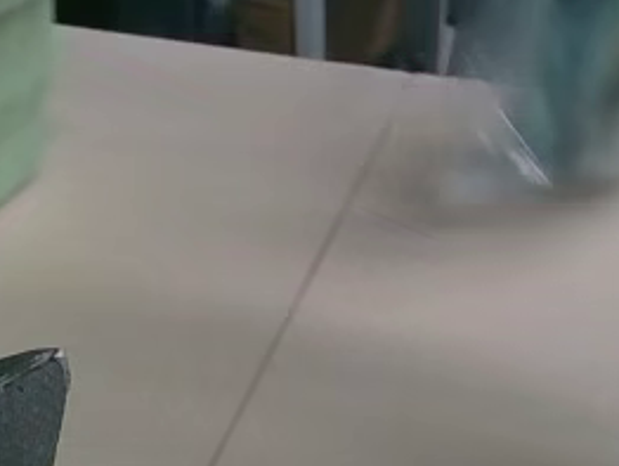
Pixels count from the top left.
depth to the point at <485, 223>:
50.7 centimeters
further back: the point at <530, 136> or the point at <381, 157>:
the point at <381, 157>
the point at <190, 455> depth estimate:
33.3 centimeters
the point at <305, 391> compared to the point at <549, 114>, nearer:
the point at <305, 391>
depth at the point at <204, 363>:
38.2 centimeters
